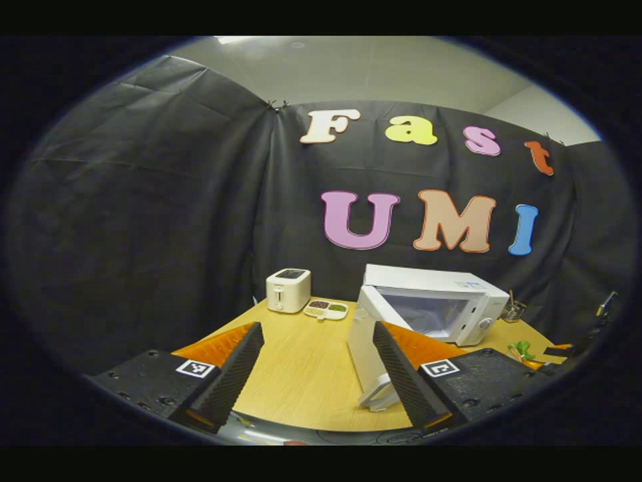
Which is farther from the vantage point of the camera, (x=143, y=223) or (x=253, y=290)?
(x=253, y=290)

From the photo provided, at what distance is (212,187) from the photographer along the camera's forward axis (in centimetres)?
71.3

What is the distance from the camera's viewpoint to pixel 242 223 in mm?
897

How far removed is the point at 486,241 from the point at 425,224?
31.2cm

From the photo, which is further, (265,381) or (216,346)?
(265,381)

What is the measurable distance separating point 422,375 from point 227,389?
3.44 inches

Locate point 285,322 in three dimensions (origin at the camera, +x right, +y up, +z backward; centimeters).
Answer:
(-12.8, -32.9, -70.6)

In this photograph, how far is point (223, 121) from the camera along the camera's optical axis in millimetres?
659

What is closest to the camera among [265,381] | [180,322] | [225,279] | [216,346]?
[216,346]

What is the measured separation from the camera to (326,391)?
363 millimetres

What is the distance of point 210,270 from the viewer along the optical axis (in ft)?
2.511

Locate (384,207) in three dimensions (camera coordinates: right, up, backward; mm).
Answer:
(253, 155, -821)

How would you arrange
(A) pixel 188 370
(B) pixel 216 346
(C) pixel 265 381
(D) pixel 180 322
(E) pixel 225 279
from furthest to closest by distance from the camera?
1. (E) pixel 225 279
2. (D) pixel 180 322
3. (C) pixel 265 381
4. (B) pixel 216 346
5. (A) pixel 188 370

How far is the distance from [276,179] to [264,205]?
14.5 centimetres

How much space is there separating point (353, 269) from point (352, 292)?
4.63 inches

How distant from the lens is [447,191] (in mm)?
745

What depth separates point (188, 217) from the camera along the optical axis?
644 mm

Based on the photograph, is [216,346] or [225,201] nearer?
[216,346]

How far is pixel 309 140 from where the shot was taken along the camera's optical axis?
847 mm

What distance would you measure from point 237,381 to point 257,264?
3.074 ft

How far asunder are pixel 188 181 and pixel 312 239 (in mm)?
563

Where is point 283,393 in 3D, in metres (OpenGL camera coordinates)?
(-0.080, -0.371, -0.342)

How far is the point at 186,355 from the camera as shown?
0.260ft
